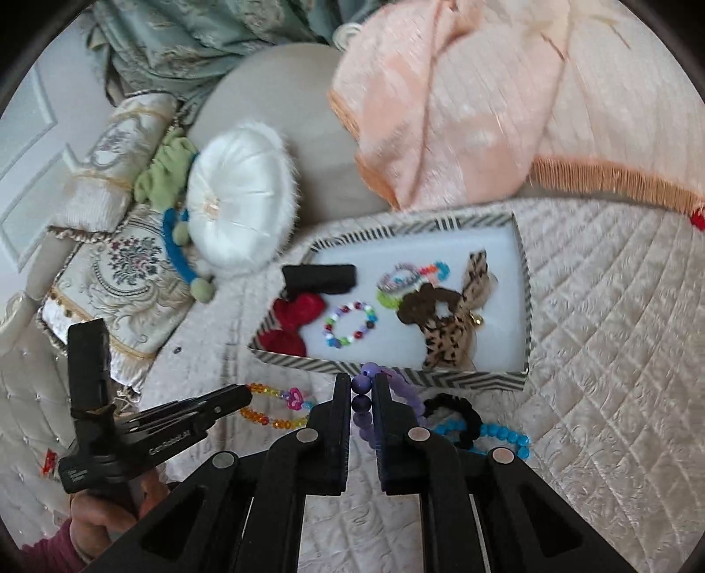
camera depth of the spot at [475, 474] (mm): 63
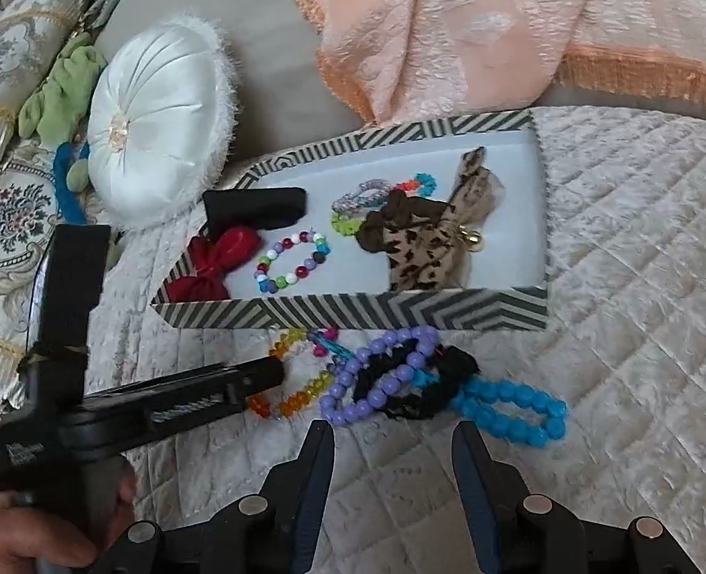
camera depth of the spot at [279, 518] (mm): 72
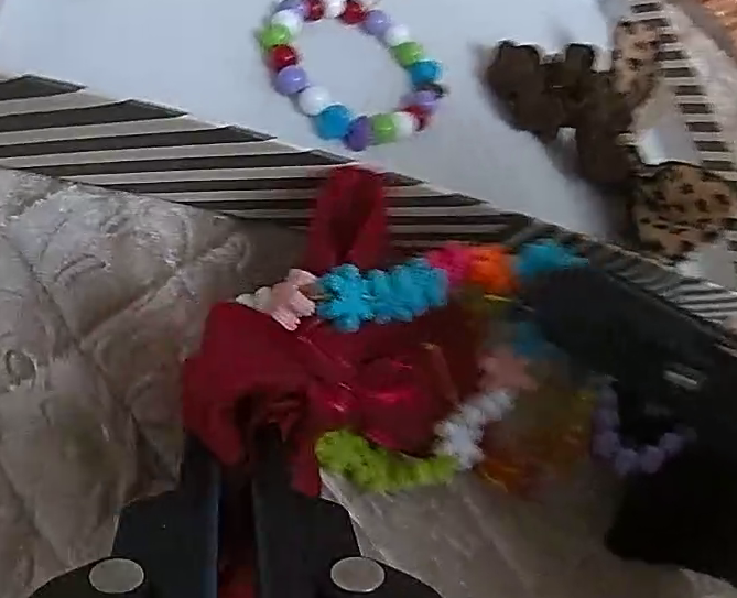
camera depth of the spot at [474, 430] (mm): 155
